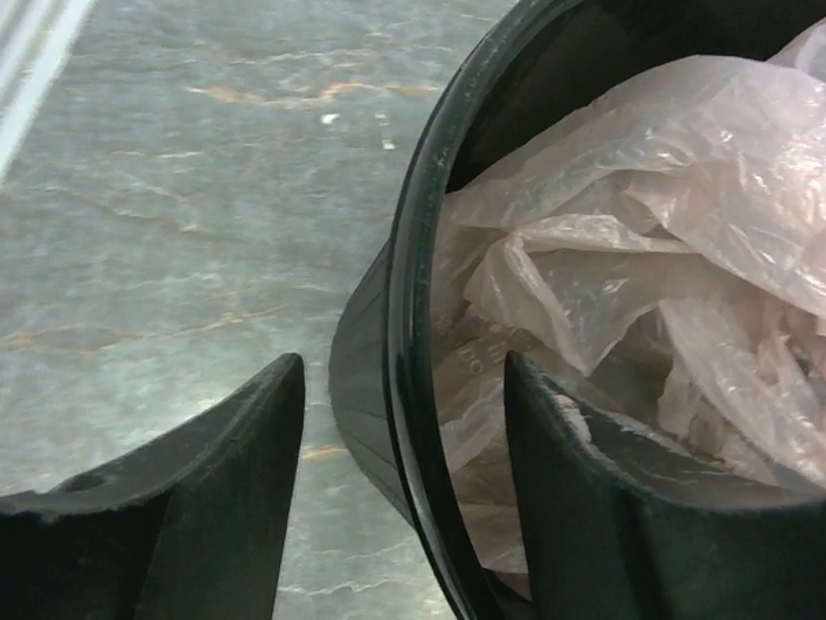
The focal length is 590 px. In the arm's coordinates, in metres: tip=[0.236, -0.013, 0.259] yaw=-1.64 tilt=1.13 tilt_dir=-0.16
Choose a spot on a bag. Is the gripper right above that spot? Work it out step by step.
Bag: pixel (710, 169)
Spot straight below the gripper: (402, 367)
Error right in the picture: about 0.093 m
Error up in the picture: about 0.060 m
Picture right, in the arm's axes = (cos(yaw), sin(yaw)) = (cos(-1.64), sin(-1.64)) = (-0.069, -0.998)
Picture up, in the arm's axes = (-sin(yaw), cos(yaw)) = (0.998, -0.069)
Move = error right * picture right + error up * picture up = 0.093 * (-0.069, -0.998) + 0.060 * (0.998, -0.069) = (0.053, -0.097) m
Goal = tip + move = (0.236, -0.013) + (0.053, -0.097) = (0.289, -0.110) m
Length of the move = sqrt(0.053^2 + (-0.097)^2) = 0.111 m
Lined up (within 0.02 m)? 0.111 >= 0.02, so no
